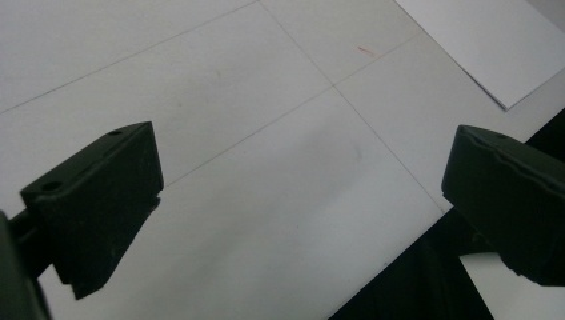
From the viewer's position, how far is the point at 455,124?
0.649 ft

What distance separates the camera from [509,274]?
19.6cm

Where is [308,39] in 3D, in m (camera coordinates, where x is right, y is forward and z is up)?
(0.019, 0.212, 0.089)

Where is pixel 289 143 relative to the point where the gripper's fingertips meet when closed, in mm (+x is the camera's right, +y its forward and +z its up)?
(0, 73, 6)

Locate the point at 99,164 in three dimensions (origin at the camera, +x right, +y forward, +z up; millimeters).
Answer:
(-40, 62, -1)

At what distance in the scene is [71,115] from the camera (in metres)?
0.173

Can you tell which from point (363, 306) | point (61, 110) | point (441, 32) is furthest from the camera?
point (441, 32)

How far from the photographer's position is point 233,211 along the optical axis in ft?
0.533

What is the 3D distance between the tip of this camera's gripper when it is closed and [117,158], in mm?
59

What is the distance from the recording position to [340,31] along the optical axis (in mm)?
218

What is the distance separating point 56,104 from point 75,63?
3.1 cm

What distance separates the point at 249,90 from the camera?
192 mm

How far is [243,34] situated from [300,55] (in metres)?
0.044

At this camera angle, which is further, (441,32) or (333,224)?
(441,32)

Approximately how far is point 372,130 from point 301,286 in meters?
0.106

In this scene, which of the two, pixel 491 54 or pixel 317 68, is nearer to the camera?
pixel 317 68

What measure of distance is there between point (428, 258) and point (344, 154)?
0.077 metres

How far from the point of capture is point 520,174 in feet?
0.202

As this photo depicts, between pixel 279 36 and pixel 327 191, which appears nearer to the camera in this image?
pixel 327 191

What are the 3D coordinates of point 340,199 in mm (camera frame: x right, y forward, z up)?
(34, 171, -23)

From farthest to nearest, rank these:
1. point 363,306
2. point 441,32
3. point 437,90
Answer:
point 441,32
point 437,90
point 363,306

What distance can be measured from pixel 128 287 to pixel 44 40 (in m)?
0.170

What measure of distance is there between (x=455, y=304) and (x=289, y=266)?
102 millimetres

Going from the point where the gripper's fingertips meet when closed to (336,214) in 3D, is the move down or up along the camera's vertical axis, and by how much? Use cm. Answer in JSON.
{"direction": "down", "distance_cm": 3.6}

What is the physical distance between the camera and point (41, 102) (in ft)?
0.571

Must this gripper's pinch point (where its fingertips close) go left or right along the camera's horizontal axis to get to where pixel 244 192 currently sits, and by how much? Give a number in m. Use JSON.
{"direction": "left", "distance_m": 0.027}

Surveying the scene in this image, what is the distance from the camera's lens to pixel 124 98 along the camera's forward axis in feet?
0.593
